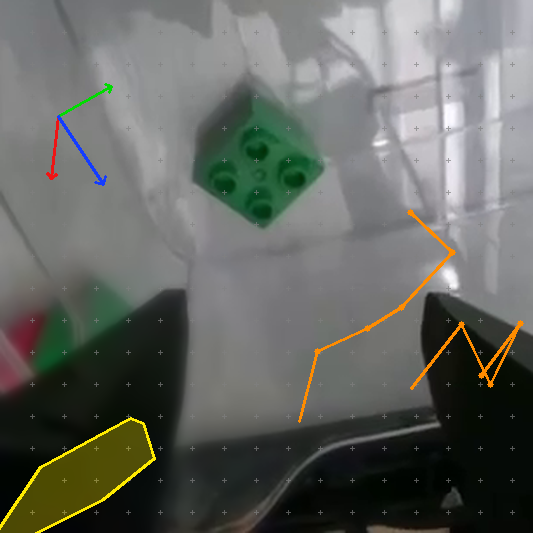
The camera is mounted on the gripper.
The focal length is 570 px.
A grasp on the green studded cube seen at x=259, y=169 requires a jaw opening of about 0.044 meters.
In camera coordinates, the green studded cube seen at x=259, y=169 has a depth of 0.192 meters.
